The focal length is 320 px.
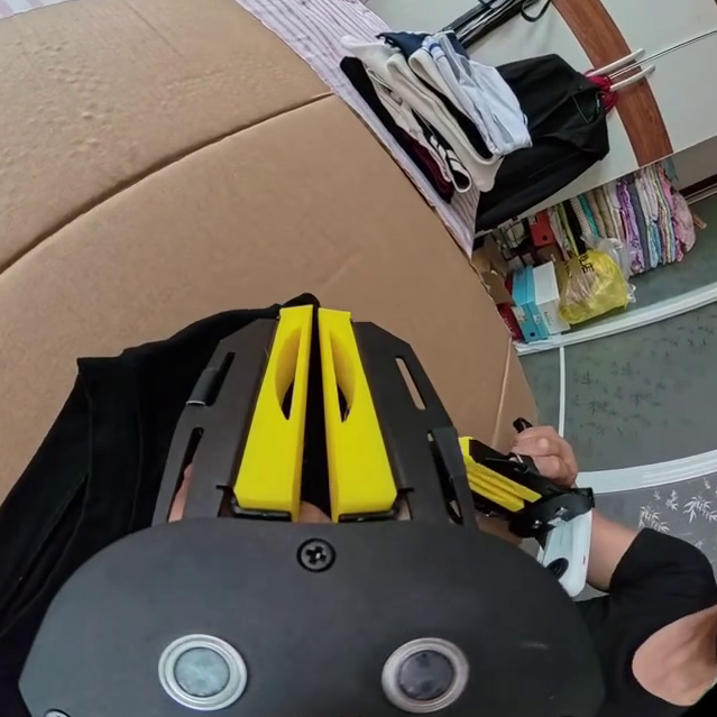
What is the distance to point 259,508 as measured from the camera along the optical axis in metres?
0.064

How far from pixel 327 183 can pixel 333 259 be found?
0.336 feet

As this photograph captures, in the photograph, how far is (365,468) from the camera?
0.074 metres

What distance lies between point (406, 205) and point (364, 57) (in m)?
0.328

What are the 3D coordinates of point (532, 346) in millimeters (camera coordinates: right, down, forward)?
(1255, -53, 2130)

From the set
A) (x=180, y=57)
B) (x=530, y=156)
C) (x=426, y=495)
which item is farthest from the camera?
(x=530, y=156)

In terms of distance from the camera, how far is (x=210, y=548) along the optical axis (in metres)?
0.049

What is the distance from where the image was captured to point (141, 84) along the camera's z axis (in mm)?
175

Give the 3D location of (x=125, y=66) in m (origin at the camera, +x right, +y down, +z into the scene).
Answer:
(-0.217, -0.276, 0.159)

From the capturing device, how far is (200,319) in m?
0.209

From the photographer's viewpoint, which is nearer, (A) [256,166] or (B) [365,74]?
(A) [256,166]

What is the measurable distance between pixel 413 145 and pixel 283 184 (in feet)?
1.300

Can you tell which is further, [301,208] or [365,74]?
[365,74]

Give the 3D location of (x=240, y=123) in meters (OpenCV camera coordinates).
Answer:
(-0.118, -0.244, 0.256)

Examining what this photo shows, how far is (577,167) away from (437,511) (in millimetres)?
1960

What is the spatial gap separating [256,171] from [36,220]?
20.6cm

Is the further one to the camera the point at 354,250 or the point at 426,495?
the point at 354,250

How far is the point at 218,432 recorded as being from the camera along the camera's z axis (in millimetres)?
73

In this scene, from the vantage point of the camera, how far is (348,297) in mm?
319

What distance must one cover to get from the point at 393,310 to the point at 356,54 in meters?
0.513

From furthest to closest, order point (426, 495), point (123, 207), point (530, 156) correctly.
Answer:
point (530, 156) → point (123, 207) → point (426, 495)

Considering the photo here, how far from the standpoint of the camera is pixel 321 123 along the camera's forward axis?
346mm

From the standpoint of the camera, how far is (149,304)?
0.599 feet
